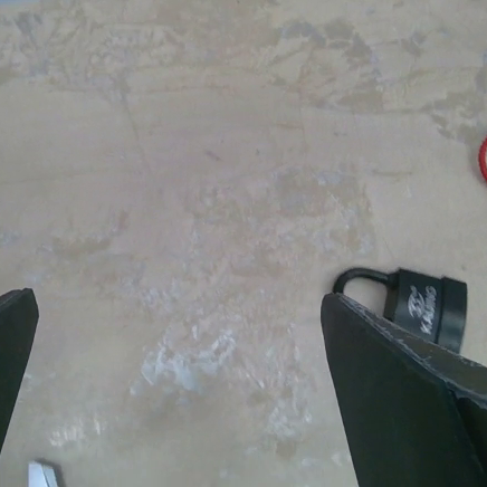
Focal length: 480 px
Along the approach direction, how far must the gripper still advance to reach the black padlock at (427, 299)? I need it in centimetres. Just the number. 9.8
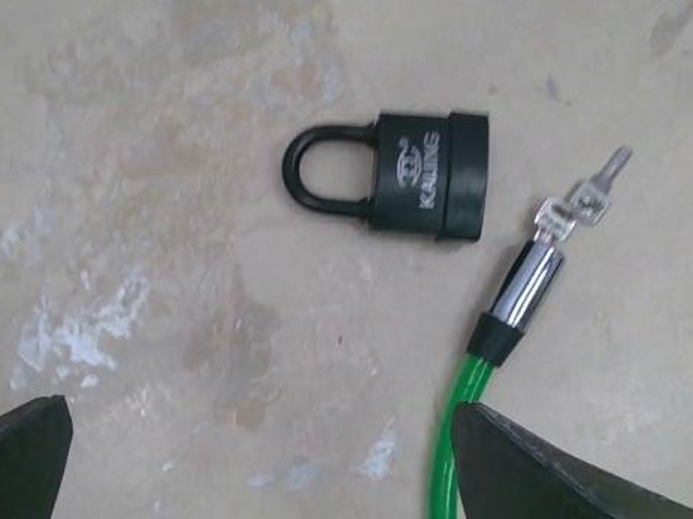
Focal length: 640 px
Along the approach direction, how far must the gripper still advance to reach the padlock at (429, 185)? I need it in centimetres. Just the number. 14.0
